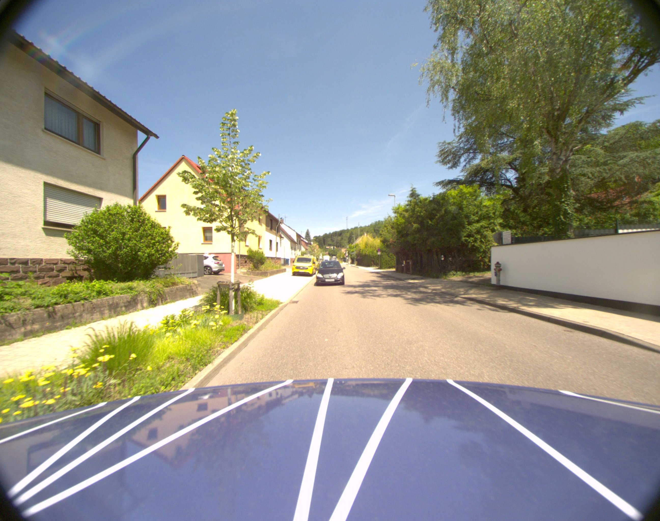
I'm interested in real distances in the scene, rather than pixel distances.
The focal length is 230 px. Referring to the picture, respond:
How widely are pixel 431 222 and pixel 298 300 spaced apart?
968 centimetres

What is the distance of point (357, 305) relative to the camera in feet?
27.9

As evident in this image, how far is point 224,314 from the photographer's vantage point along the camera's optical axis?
6.36m

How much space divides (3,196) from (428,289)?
15.0 meters

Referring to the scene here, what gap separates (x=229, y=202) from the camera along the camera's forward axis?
5.53 metres

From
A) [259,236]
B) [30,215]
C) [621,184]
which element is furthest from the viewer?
[259,236]

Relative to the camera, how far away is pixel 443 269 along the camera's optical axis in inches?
588

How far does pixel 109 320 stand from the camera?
5839mm

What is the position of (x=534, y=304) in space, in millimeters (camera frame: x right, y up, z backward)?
(6114, -1251, -6968)

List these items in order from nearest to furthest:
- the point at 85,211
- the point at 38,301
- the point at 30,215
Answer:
the point at 38,301
the point at 30,215
the point at 85,211

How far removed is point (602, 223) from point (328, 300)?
17253 millimetres

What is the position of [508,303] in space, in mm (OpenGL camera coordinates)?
(5686, -1300, -7425)

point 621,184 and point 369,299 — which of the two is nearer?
point 369,299

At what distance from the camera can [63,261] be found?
730 cm

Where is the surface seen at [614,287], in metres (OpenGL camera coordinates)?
(6.90, -0.59, -5.64)

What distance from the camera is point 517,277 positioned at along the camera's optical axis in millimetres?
8571

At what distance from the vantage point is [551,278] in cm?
723

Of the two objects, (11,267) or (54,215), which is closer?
(11,267)

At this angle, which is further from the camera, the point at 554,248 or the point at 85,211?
the point at 85,211

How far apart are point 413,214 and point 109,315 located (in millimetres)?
14925

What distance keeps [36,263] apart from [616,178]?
25445 millimetres

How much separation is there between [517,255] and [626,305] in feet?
11.1

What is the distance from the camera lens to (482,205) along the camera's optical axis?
1393 cm
